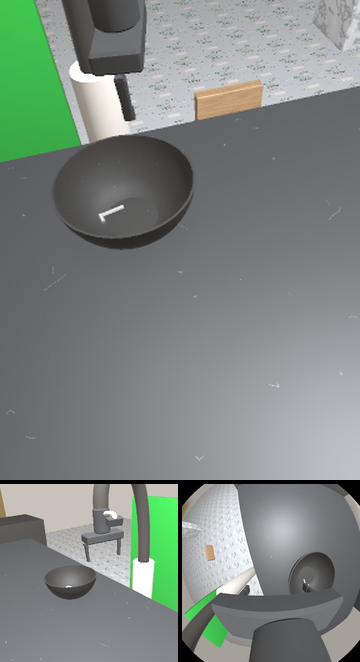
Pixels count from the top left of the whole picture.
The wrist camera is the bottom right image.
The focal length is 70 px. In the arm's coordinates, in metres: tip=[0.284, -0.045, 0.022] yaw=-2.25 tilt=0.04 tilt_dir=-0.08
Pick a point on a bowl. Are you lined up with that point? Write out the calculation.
Bowl: at (312, 573)
Going straight down, the gripper lands at: (274, 573)
Gap right in the image ≈ 0.141 m
Gap up in the image ≈ -0.002 m
Image right, in the arm's axes = (cos(yaw), sin(yaw)) = (cos(-2.25), sin(-2.25)) = (-0.628, -0.778)
Image up, in the arm's axes = (-sin(yaw), cos(yaw)) = (0.778, -0.628)
Move = gap right · image right + gap up · image up = 0.141 · (-0.628, -0.778) + (-0.002) · (0.778, -0.628) = (-0.090, -0.108) m
New position = tip + move = (0.284, -0.045) + (-0.090, -0.108) = (0.194, -0.153) m
Length of the move = √((-0.090)² + (-0.108)²) = 0.141 m
Lined up (within 0.02 m)? 0.141 ≥ 0.02, so no
